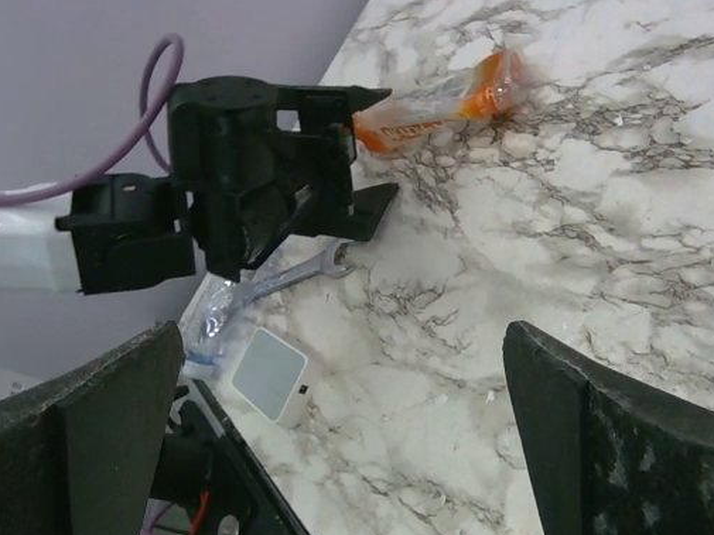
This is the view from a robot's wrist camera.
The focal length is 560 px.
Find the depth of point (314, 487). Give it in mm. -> Depth: 465 mm.
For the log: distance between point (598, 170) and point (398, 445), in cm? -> 25.4 cm
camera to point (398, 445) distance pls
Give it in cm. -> About 42.4 cm from the camera.
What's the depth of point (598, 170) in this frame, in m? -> Close to 0.400 m.
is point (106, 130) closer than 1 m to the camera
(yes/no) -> yes
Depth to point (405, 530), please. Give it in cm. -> Its depth is about 39.0 cm.
